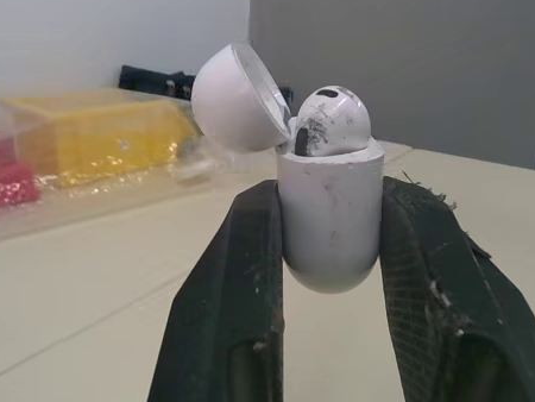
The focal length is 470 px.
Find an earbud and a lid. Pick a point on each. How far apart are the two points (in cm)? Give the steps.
Earbud: at (332, 119), depth ≈ 8.2 cm
Lid: at (241, 112), depth ≈ 8.1 cm
Gap across the image ≈ 1.6 cm
Depth gap = 8.2 - 8.1 = 0.1 cm
Distance = √(gap across the image² + depth gap²) = √(1.6² + 0.1²) = 1.6 cm
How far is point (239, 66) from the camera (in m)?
0.080
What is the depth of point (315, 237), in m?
0.083
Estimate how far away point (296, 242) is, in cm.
8.5
